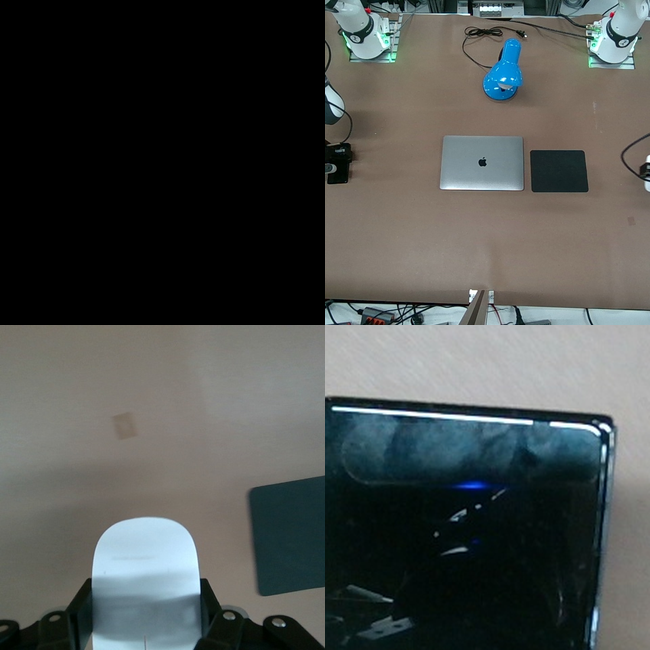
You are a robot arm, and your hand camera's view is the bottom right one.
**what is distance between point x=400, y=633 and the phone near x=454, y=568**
2.0cm.

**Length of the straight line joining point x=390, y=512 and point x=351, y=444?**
1.7cm.

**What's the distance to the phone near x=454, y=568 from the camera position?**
12.6cm.

